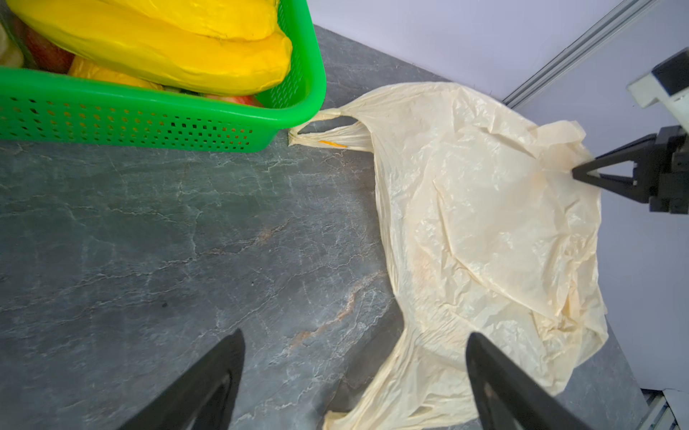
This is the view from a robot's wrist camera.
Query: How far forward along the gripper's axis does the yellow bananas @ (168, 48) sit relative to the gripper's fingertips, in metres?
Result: approx. 0.142 m
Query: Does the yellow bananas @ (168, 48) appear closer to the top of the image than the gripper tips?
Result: yes
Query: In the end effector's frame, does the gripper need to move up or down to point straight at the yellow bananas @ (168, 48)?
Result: up
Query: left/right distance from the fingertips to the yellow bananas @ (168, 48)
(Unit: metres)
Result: left by 0.126 m
